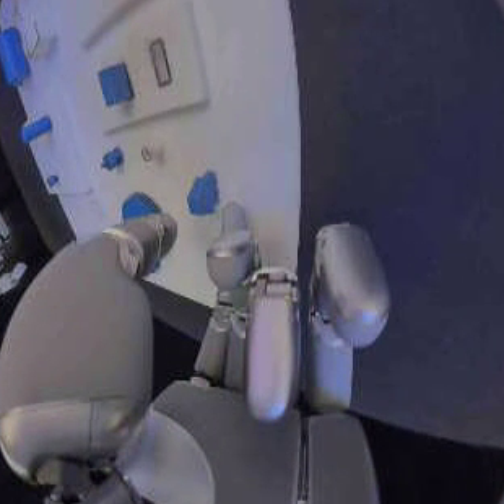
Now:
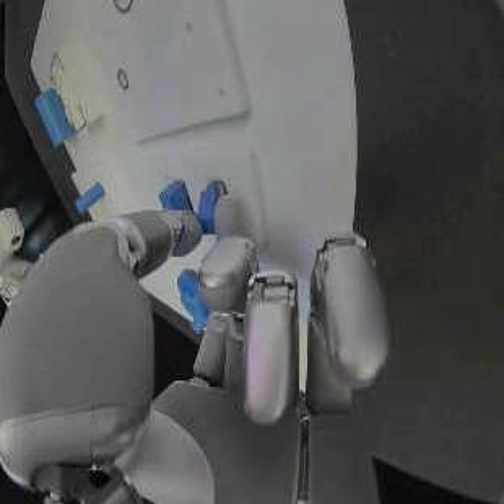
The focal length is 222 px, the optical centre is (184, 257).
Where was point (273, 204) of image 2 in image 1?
[212, 55]
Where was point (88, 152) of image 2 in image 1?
[39, 84]
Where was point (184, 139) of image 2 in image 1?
[128, 21]
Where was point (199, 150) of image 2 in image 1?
[140, 24]
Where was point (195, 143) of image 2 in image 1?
[138, 22]
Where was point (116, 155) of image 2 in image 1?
[64, 74]
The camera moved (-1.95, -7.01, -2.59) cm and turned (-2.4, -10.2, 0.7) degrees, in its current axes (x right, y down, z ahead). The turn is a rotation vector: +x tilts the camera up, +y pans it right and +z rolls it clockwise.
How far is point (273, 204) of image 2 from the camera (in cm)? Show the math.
In image 1: (212, 55)
Lens distortion: too large to triangulate
Depth by eye ≈ 12.1 cm
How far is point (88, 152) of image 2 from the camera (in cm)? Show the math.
In image 1: (39, 84)
Lens distortion: too large to triangulate
Depth by eye ≈ 25.9 cm
